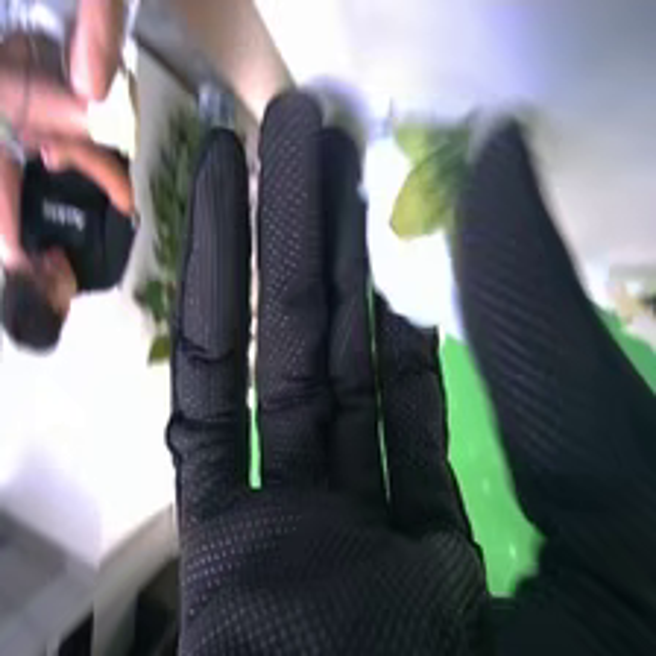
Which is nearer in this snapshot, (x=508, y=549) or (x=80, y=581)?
(x=508, y=549)

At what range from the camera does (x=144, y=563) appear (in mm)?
3117

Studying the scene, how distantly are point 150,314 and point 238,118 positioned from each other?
1.25 m

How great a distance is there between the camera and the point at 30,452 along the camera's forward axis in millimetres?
2596

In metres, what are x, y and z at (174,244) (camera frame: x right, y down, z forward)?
(-1.323, -0.385, 2.780)

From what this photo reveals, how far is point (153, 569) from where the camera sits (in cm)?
324.0

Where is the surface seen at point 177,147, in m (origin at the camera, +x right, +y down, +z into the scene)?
(-1.287, -0.837, 2.752)

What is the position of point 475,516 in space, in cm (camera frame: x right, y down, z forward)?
(49.6, 36.8, 112.6)

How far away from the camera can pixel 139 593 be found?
3.07 metres

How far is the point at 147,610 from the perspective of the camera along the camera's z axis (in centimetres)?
296.1

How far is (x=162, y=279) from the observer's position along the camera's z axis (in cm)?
281.9

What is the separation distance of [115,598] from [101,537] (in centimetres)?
41.1

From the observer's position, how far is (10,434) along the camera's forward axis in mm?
2598

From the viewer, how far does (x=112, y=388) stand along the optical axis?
2642mm

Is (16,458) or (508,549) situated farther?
(16,458)

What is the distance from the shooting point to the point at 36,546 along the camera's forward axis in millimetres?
2627

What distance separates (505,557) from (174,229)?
8.803ft

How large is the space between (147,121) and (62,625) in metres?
2.23

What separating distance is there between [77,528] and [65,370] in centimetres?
72.1

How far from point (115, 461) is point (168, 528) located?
878 millimetres

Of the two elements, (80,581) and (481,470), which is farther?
(80,581)
